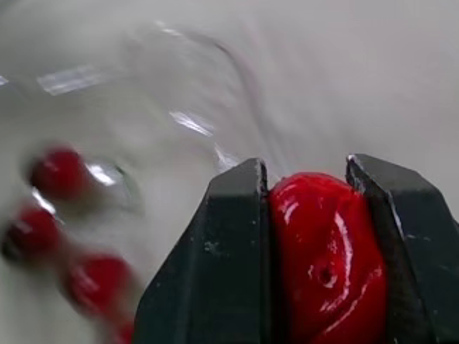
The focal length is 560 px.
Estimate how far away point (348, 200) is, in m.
0.075
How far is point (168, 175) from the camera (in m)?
0.303
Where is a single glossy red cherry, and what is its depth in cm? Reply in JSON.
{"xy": [328, 285], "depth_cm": 6.9}
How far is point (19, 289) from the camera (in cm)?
27.3
